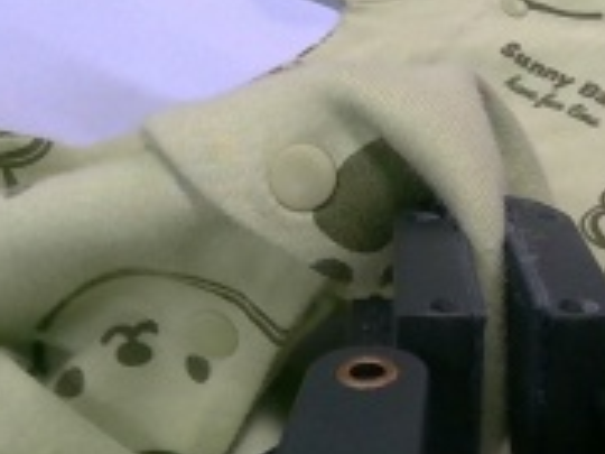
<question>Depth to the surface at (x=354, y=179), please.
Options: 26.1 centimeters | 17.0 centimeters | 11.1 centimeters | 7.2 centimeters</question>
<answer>11.1 centimeters</answer>
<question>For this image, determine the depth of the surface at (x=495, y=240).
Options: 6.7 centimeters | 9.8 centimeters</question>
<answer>9.8 centimeters</answer>
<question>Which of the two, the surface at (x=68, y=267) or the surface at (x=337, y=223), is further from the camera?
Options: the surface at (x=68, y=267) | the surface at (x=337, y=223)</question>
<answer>the surface at (x=68, y=267)</answer>
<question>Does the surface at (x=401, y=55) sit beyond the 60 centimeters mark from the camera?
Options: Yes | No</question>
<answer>No</answer>
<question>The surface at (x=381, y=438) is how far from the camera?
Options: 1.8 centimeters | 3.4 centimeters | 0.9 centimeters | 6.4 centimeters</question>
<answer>6.4 centimeters</answer>
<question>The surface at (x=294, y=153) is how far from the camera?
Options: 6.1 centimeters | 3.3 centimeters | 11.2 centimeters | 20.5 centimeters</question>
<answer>11.2 centimeters</answer>
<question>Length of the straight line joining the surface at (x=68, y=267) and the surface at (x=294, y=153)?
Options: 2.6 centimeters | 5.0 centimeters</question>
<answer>5.0 centimeters</answer>
